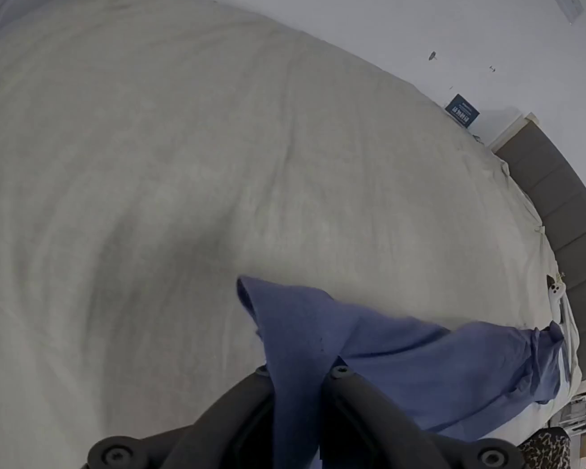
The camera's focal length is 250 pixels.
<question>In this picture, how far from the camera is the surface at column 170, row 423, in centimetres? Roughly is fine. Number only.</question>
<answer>12</answer>
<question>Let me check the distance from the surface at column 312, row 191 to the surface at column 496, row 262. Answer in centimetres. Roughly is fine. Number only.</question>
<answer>41</answer>
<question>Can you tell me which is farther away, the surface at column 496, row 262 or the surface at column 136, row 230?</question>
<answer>surface at column 496, row 262</answer>
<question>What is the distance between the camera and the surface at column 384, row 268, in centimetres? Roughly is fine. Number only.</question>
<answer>25</answer>
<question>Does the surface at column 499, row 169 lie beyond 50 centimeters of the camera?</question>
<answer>yes</answer>
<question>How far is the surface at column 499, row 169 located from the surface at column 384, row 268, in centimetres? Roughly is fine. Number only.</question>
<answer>99</answer>
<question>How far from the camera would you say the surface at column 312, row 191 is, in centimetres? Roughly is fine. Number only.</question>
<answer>26</answer>
